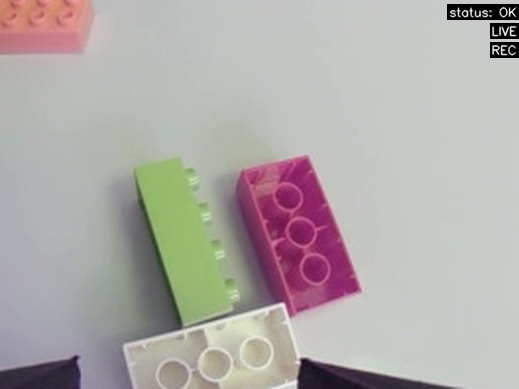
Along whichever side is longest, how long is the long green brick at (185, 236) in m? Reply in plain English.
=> It measures roughly 0.063 m.
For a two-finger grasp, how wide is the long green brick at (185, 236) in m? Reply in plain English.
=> Best guess: 0.021 m.
